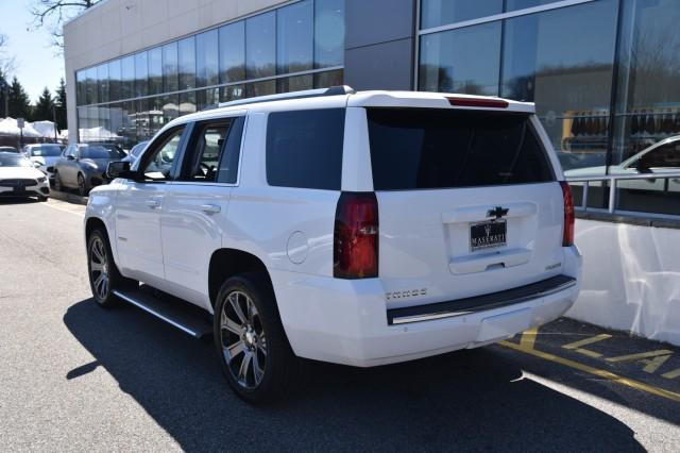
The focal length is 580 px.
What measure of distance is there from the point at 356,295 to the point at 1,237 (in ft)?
32.9

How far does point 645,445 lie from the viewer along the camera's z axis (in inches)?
131

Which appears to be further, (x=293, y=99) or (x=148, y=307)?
(x=148, y=307)

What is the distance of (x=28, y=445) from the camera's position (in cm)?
330

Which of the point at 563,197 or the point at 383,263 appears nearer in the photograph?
the point at 383,263

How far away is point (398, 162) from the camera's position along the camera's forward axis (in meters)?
3.27

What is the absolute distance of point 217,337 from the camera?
4.10 m

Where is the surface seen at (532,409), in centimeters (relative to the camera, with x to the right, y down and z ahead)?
(124, 118, 376)

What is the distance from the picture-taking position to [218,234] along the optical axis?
3.98m

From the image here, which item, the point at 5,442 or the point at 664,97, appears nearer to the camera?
the point at 5,442

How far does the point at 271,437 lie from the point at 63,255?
6.87 metres

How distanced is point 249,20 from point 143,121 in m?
9.17

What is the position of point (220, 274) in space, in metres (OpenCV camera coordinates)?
(-0.87, 0.35, 4.23)

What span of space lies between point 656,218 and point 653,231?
158mm

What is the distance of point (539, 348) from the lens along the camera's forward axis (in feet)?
16.4

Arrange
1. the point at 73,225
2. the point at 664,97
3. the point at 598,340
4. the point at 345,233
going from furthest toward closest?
the point at 73,225
the point at 664,97
the point at 598,340
the point at 345,233

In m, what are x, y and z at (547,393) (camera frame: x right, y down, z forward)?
(1.43, 1.16, 4.02)

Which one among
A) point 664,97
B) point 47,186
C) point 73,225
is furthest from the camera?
point 47,186

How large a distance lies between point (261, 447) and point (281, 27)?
1415cm

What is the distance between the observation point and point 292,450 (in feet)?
10.7

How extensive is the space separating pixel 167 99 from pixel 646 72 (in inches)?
692

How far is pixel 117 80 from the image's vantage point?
26828mm

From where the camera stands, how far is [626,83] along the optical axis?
29.7ft
